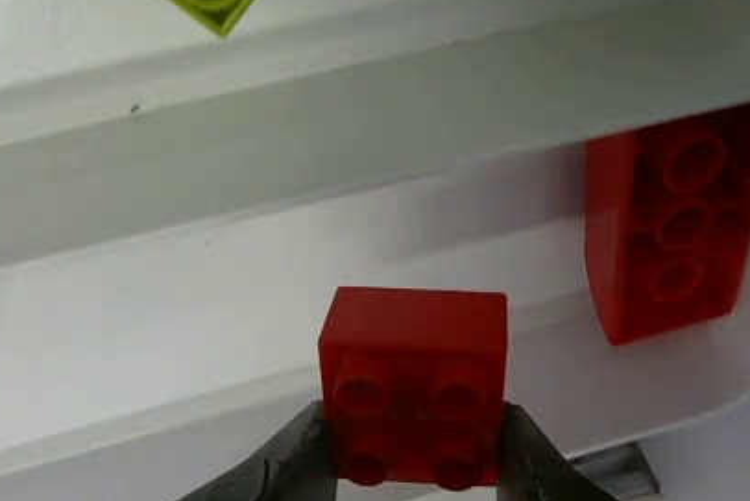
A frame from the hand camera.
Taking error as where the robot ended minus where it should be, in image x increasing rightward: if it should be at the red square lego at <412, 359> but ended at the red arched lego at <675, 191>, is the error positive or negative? positive
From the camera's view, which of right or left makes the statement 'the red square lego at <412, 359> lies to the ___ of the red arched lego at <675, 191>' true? left
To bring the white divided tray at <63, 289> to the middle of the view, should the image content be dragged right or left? right
